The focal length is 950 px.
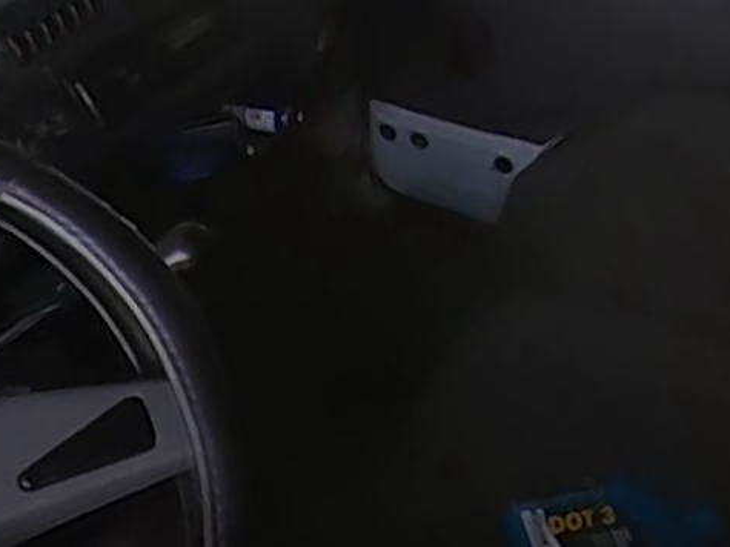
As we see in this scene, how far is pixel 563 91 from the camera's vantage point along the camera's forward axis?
4.679 feet

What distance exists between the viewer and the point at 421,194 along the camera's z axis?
63.67 inches

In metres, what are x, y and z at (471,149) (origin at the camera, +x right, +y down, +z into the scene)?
(0.175, -0.204, 1.562)

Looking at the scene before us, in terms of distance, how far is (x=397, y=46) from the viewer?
1589mm

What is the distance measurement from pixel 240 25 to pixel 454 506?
635 mm

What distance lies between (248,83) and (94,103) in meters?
0.40

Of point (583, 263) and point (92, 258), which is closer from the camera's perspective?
point (92, 258)

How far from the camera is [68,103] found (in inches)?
30.88

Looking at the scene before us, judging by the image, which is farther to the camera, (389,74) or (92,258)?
(389,74)

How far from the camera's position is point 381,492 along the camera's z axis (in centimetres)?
119.6

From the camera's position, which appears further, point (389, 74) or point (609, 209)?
point (389, 74)

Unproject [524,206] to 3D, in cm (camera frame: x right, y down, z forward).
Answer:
(24.9, -10.4, 147.8)

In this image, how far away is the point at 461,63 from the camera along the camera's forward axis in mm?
1532

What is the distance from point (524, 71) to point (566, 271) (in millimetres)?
320

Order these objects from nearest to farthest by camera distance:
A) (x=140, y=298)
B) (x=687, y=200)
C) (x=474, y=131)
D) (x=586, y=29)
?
(x=140, y=298) < (x=687, y=200) < (x=586, y=29) < (x=474, y=131)

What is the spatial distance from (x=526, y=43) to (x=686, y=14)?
28.6 centimetres

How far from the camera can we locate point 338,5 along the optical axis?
1246 mm

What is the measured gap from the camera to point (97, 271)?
17.93 inches

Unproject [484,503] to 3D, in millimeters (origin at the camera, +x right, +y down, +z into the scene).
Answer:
(145, 277, 1146)

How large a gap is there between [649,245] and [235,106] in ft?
1.94

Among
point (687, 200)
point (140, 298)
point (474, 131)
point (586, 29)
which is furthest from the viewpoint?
point (474, 131)

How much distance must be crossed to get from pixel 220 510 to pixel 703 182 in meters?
0.97

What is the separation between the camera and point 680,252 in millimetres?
1248
